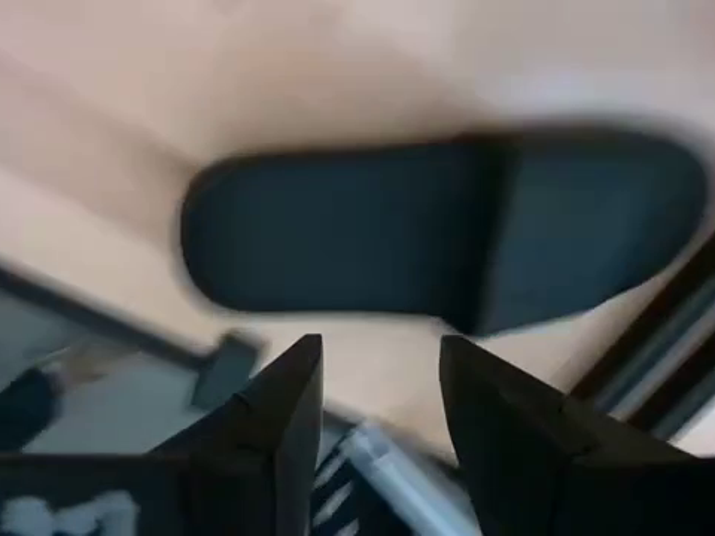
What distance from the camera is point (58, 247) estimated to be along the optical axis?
9.41 inches

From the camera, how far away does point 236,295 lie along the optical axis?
0.234 metres

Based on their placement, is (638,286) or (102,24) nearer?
(102,24)

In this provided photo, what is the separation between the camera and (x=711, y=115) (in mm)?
273

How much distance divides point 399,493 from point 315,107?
0.763ft

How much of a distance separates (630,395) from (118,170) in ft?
1.097

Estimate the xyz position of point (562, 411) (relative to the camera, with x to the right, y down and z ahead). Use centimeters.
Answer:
(2.9, 2.0, 6.9)

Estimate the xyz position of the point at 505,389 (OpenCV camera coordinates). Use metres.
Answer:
(0.023, 0.019, 0.077)

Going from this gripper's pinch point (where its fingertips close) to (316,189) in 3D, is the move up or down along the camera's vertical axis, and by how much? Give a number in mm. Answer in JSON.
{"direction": "up", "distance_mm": 55}

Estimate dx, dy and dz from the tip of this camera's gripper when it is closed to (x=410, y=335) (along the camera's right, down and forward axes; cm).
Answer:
(2.7, 2.2, 18.8)

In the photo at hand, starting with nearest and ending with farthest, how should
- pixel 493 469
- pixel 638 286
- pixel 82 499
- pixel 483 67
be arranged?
pixel 82 499 < pixel 493 469 < pixel 483 67 < pixel 638 286

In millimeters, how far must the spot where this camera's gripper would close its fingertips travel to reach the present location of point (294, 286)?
132

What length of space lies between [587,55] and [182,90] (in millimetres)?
203

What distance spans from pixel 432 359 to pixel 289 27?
0.674 ft

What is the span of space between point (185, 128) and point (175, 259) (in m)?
0.068

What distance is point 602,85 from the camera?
25.7cm

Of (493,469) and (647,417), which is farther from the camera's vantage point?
(647,417)

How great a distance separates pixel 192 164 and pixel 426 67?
0.411 feet

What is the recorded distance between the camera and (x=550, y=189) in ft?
0.734

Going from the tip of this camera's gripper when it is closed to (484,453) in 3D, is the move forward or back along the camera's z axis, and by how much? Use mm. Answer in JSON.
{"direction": "back", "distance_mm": 28}

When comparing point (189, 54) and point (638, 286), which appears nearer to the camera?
point (189, 54)

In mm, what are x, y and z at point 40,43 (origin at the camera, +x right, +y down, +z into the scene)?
(-140, -99, 205)

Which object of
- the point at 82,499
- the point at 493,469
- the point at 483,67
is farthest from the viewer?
the point at 483,67

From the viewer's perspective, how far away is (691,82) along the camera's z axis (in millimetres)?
265

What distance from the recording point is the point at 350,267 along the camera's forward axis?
9.34 inches

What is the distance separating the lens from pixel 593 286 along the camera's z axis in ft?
0.833

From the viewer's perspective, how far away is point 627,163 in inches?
9.50
